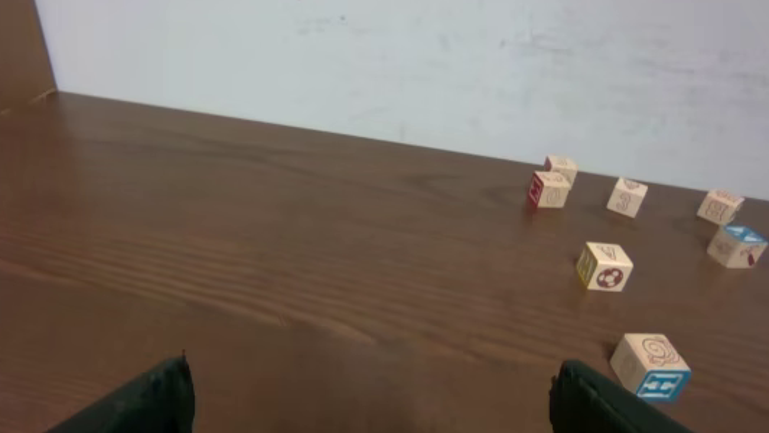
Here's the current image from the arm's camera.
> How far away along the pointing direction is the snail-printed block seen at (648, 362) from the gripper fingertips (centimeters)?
14.8
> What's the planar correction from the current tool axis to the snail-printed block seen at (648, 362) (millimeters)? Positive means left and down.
-170, 135
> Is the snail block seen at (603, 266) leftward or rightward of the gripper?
right
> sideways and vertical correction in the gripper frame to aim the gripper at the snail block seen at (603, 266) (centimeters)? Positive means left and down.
-18.6, 13.0
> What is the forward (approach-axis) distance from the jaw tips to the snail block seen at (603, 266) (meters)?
0.252
